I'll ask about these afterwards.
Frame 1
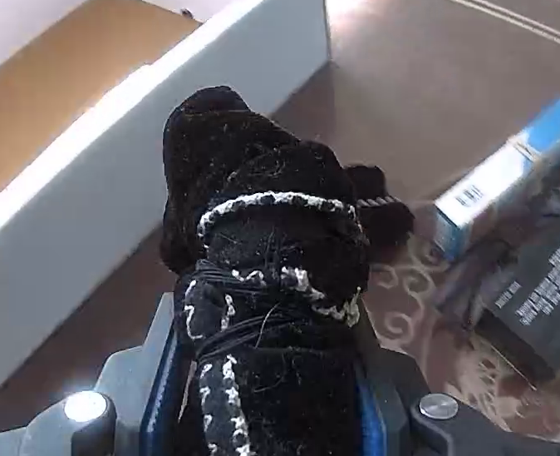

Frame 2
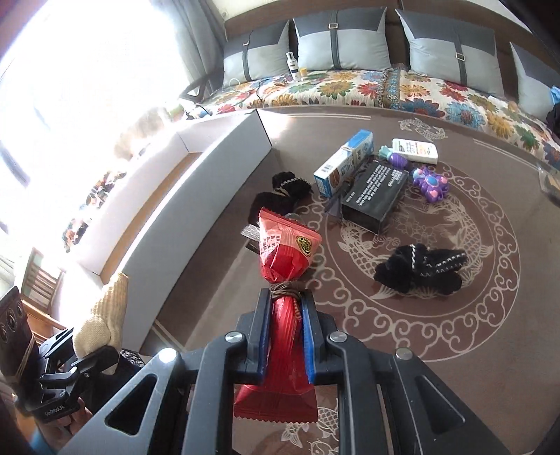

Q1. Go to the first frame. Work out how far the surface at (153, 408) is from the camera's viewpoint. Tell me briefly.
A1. About 0.083 meters from the camera.

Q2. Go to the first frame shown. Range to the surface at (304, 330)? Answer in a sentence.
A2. The depth is 0.092 meters.

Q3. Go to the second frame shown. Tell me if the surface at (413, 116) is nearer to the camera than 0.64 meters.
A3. yes

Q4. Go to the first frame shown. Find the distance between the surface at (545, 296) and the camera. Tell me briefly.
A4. About 0.255 meters.

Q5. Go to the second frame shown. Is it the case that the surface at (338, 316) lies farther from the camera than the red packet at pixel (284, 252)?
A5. yes

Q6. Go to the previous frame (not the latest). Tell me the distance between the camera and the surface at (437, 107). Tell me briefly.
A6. About 0.382 meters from the camera.

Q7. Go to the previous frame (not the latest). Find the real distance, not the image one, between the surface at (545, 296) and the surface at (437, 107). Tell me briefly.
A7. About 0.186 meters.

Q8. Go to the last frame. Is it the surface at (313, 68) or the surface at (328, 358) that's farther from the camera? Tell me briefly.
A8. Farther: the surface at (313, 68)

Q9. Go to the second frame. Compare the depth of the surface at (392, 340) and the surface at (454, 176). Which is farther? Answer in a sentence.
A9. The surface at (454, 176) is the farther one.

